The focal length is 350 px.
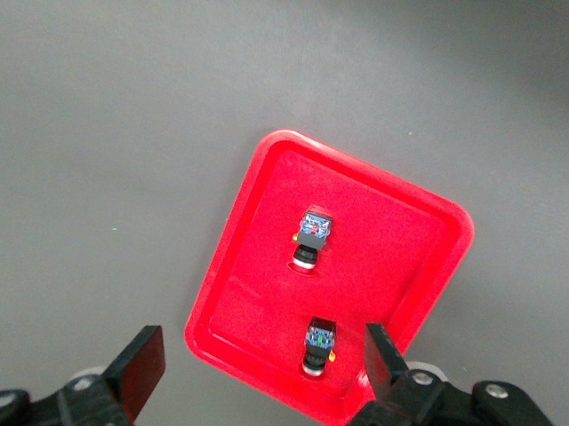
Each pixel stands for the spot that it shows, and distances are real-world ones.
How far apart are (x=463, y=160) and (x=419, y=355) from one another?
253mm

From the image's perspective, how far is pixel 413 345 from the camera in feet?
1.458

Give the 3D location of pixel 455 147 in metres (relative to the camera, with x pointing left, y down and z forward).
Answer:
(-0.191, -0.078, 0.388)

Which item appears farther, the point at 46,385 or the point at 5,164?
the point at 46,385

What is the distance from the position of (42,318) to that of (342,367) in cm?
47.6

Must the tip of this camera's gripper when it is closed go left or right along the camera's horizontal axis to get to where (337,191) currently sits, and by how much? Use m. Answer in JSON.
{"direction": "right", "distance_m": 0.072}

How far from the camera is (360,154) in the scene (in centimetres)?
40.9

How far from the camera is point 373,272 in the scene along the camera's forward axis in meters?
0.434

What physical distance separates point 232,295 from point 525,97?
1.388 ft

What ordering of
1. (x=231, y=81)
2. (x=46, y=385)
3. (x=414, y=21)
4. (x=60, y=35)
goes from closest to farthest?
(x=414, y=21) < (x=231, y=81) < (x=60, y=35) < (x=46, y=385)

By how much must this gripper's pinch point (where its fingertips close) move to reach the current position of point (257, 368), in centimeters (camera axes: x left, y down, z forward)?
(3.1, 15.0, 31.5)

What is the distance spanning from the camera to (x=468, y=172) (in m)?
0.391

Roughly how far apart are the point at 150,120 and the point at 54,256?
26.6 cm

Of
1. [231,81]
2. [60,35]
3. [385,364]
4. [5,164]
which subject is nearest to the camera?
[385,364]

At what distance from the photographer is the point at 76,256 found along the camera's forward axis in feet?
1.678

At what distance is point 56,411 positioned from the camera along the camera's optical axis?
0.099m

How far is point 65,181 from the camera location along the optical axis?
48.9 centimetres

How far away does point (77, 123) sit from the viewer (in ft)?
1.535

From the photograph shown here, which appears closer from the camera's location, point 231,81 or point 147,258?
point 231,81

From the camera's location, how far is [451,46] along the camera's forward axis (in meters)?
0.369

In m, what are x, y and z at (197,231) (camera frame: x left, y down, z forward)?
(0.121, 0.019, 0.467)

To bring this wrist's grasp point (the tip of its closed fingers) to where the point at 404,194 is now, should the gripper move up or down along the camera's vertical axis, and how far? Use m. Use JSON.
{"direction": "up", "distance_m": 0.087}

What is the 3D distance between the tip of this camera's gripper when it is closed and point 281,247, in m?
0.286

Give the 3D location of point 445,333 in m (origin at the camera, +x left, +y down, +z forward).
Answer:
(-0.201, 0.148, 0.433)

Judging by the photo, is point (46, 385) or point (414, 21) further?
point (46, 385)

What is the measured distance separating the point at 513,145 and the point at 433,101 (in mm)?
100

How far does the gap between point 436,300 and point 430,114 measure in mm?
215
